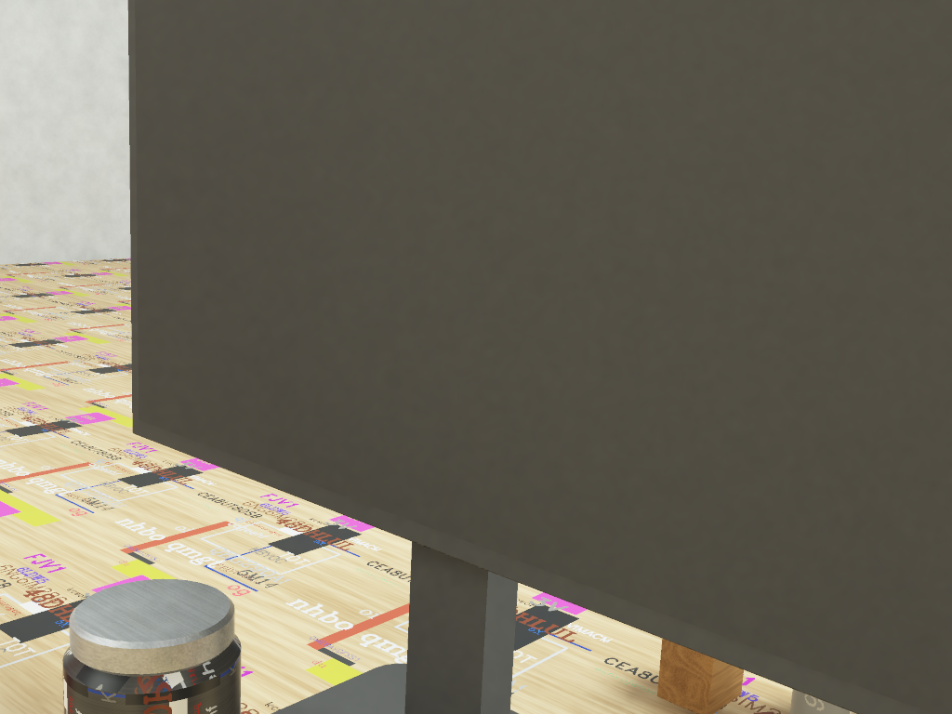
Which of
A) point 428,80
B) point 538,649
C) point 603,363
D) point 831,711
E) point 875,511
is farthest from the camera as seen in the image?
point 538,649

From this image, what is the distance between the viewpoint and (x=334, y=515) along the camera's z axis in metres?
1.012

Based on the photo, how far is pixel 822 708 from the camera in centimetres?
64.4

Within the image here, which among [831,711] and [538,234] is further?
[831,711]

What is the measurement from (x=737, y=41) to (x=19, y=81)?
257.9 centimetres

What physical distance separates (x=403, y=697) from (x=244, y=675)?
11.2cm

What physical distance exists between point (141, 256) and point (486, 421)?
31.0 centimetres

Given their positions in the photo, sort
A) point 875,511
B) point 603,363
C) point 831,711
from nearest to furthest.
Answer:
point 875,511, point 603,363, point 831,711

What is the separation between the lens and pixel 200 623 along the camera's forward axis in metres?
0.456

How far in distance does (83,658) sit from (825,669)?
0.297 meters

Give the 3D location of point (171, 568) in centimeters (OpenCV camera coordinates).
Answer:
(-24.4, 17.0, 87.0)

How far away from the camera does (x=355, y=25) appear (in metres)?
0.558

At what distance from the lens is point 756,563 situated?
43.8 centimetres

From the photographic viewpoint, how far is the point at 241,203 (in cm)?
63.9

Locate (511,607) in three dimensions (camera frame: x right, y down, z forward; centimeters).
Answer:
(1.9, 13.2, 57.2)

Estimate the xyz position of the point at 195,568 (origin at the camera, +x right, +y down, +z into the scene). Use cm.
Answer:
(-22.6, 17.0, 87.3)

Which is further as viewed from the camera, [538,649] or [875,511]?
[538,649]

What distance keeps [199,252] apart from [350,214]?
0.143 m

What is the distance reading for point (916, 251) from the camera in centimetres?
38.3

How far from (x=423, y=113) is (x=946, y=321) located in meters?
0.268

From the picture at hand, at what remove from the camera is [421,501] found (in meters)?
0.564

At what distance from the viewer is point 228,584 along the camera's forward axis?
33.28 inches

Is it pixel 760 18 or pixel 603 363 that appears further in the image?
pixel 603 363
